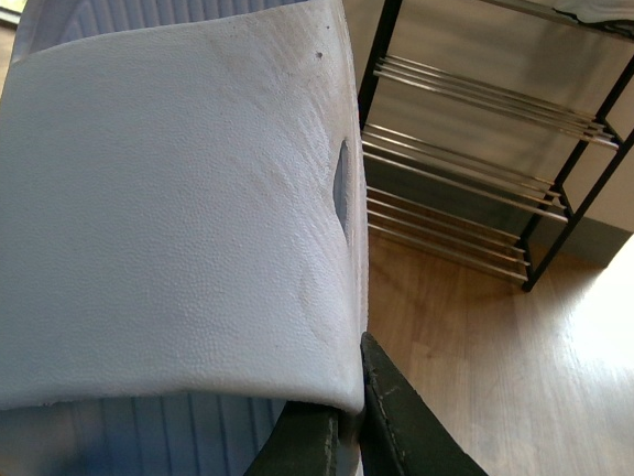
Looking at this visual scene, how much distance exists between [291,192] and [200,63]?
0.030 metres

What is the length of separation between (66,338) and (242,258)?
0.094 ft

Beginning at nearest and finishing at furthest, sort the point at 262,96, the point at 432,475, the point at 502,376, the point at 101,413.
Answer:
1. the point at 432,475
2. the point at 262,96
3. the point at 101,413
4. the point at 502,376

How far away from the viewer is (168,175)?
2.84 inches

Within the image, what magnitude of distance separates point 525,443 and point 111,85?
774 mm

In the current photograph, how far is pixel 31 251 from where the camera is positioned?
0.071m

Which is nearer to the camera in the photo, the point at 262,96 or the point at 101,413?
the point at 262,96

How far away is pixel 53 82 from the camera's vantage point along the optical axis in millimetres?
84

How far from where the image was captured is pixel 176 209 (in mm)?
70

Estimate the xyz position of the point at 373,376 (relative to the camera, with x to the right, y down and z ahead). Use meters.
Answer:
(0.010, 0.024, 0.075)

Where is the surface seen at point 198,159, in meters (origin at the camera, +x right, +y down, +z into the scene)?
(-0.020, -0.013, 0.073)

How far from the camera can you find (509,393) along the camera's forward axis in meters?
0.736

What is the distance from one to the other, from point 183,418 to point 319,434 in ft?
0.176

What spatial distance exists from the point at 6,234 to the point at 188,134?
0.036 meters

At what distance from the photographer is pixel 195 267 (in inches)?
2.61

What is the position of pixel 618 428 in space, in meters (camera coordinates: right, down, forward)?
(0.509, 0.322, 0.734)

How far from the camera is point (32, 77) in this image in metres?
0.086

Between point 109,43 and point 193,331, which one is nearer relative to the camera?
point 193,331

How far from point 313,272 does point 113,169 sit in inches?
1.49

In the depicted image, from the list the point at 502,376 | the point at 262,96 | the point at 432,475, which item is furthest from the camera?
the point at 502,376

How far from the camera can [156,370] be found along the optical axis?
6.0 centimetres

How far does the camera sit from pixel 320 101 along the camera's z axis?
0.283 ft

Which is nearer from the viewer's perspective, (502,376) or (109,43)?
(109,43)
